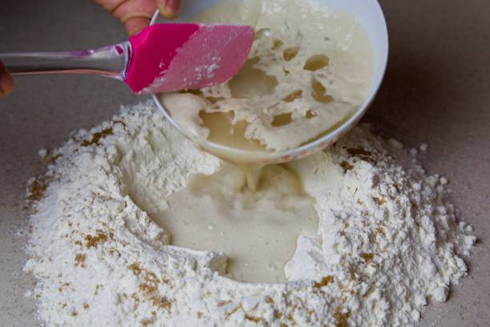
Measure the straight-line distance from the point at (463,141) to the pink silicone spatula blade near (186,56).
[A] 25.3 cm
[B] 39.5 cm
[A] 25.3 cm
Measure the straight-line distance from the point at (434,223) to the point at (190,268).
[A] 30.8 cm
[B] 10.2 cm
[C] 17.7 cm
[C] 17.7 cm
i need the depth for the pink silicone spatula blade
[A] 29.6 cm
[B] 6.5 cm
[C] 13.9 cm
[D] 63.2 cm
[D] 63.2 cm
closest to cam between the point at (463,141) and the point at (190,268)?
[A] the point at (463,141)
[B] the point at (190,268)
[B] the point at (190,268)
Depth of the point at (434,223) from the viewer?
[A] 17.9 cm
[B] 35.2 cm
[C] 135.8 cm
[D] 69.2 cm
[D] 69.2 cm
distance from camera to the point at (319,269)?
[A] 97.1 cm
[B] 64.0 cm
[B] 64.0 cm
